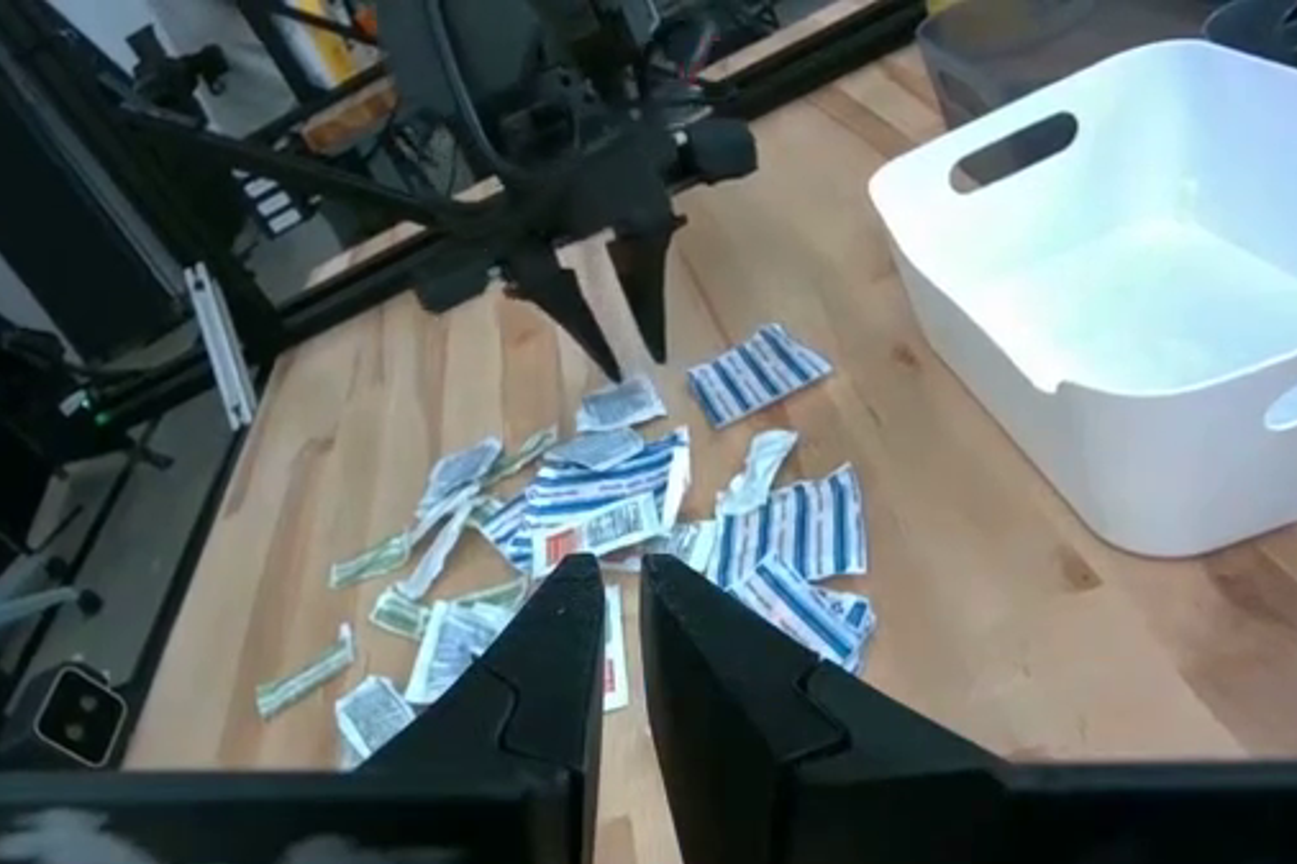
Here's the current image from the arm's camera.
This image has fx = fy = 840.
The breadth of the blue-striped packet located at (770, 367) is about 62 mm.
Of the blue-striped packet located at (770, 367) and the white bin, the camera is closer to the white bin.
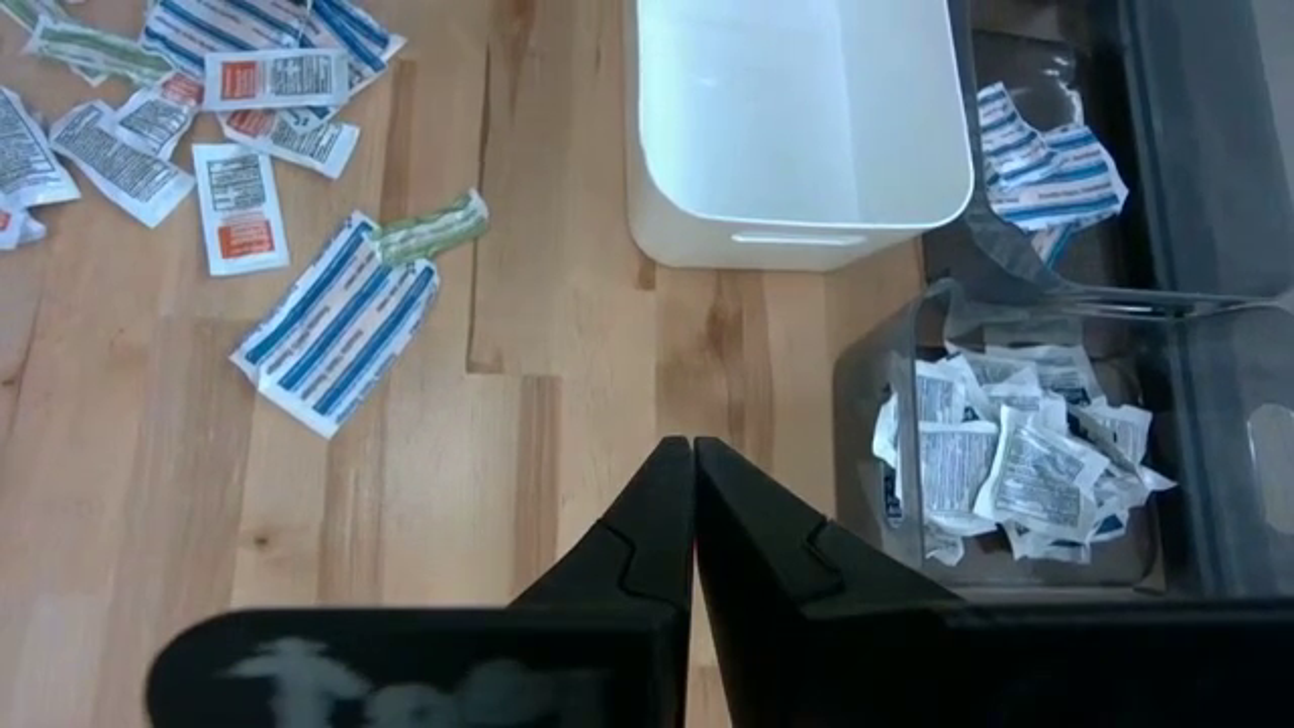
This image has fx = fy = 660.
The breadth of the white packet located at (245, 235) is about 33 mm.
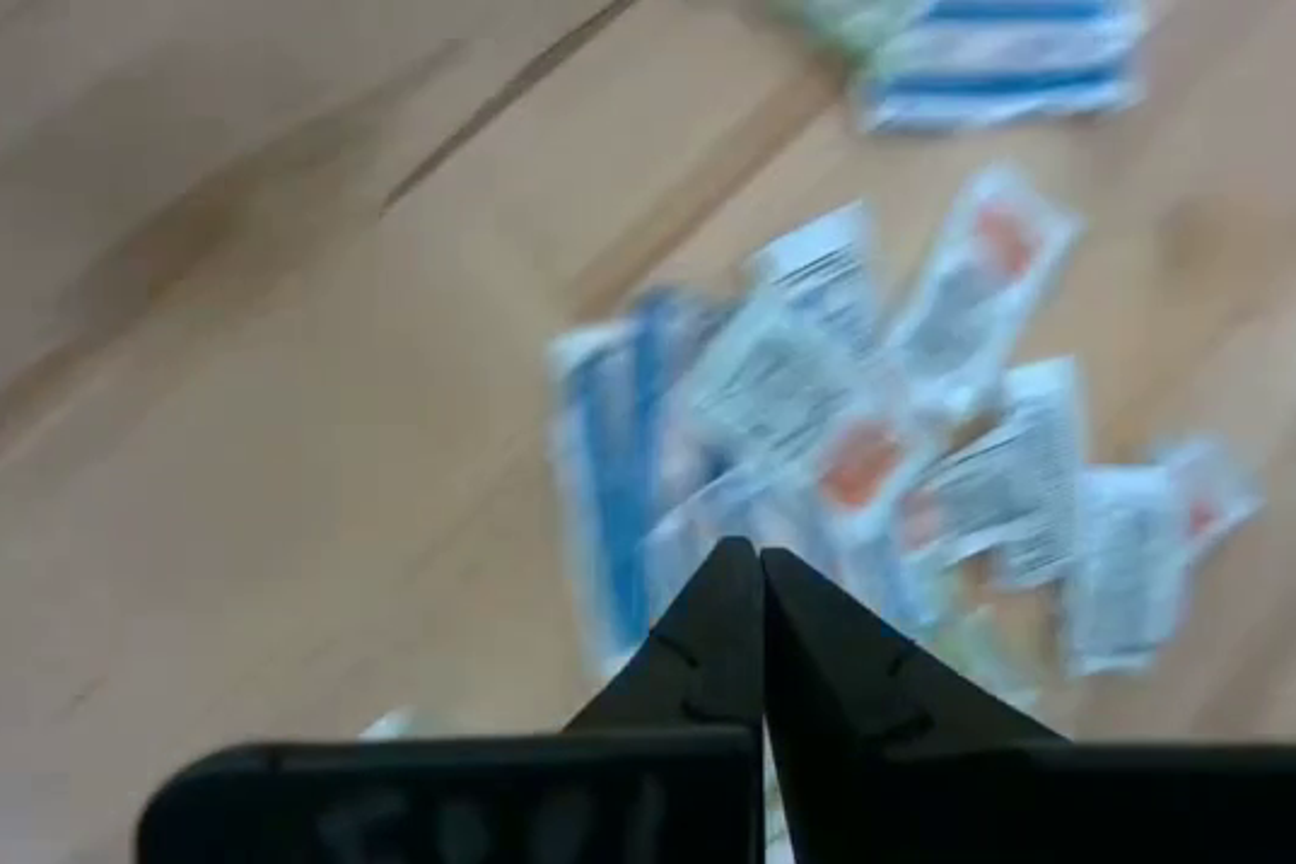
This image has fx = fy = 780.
The breadth of the orange-printed packet located at (780, 397) is about 35 mm.
